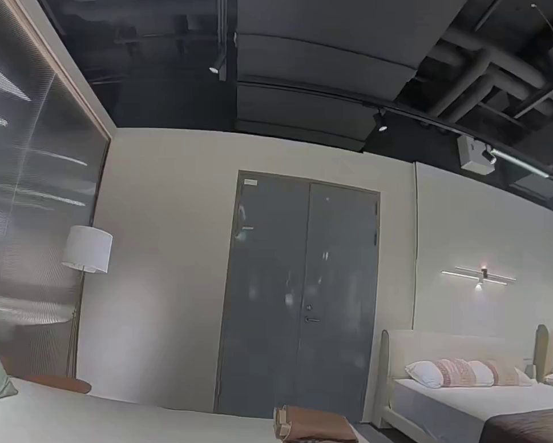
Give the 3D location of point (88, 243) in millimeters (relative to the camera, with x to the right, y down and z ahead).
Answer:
(-1322, 101, 2054)

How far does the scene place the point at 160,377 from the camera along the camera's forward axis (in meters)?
2.54

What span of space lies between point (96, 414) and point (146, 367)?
181.9 centimetres

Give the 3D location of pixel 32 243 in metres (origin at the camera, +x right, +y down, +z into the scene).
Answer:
(-1.724, 0.056, 1.895)

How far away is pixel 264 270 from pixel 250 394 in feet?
3.82

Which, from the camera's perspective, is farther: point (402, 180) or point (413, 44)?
point (402, 180)

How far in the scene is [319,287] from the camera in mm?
2999

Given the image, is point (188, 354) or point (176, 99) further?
point (176, 99)

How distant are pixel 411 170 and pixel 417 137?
0.51 metres

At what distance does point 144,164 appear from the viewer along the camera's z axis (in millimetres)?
3131

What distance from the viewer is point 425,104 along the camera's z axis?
3.57 m

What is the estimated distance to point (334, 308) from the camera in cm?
296.2

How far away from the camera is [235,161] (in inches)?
127.74

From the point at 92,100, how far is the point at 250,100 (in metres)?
1.42

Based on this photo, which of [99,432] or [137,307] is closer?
[99,432]

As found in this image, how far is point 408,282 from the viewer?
3129 millimetres

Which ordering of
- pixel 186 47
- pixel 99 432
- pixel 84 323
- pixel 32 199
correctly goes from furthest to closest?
pixel 186 47
pixel 84 323
pixel 32 199
pixel 99 432

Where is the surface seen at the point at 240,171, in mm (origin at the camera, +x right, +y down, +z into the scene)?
(-347, -505, 3220)

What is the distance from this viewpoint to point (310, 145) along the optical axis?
3.40 meters

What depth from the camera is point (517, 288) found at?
3.29 m

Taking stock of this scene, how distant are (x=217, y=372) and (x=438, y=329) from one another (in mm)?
2313

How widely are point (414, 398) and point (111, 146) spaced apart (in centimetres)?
372.3

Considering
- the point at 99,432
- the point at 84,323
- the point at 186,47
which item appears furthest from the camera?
the point at 186,47
